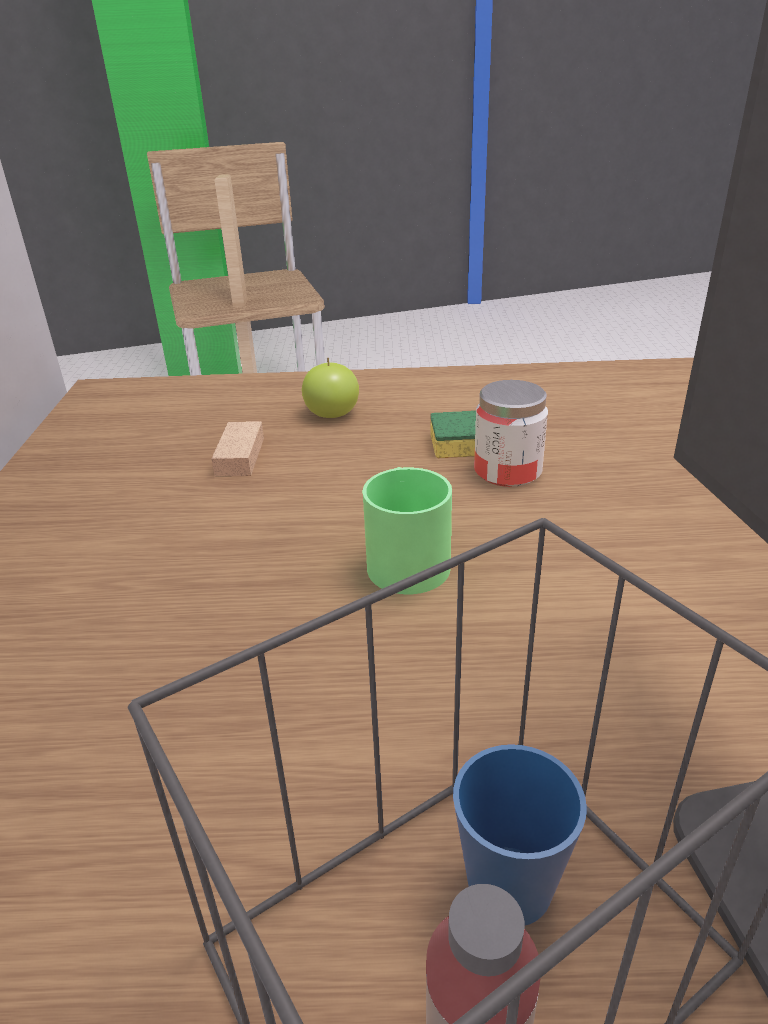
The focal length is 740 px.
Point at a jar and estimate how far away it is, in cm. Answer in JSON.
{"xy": [510, 432], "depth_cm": 74.2}
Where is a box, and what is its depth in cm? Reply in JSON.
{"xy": [238, 449], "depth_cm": 82.3}
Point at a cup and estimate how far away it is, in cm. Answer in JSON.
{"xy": [519, 820], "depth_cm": 42.4}
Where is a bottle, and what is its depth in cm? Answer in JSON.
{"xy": [478, 956], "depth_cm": 28.4}
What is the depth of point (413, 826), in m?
0.453
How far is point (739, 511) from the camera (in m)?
0.468
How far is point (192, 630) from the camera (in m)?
0.610
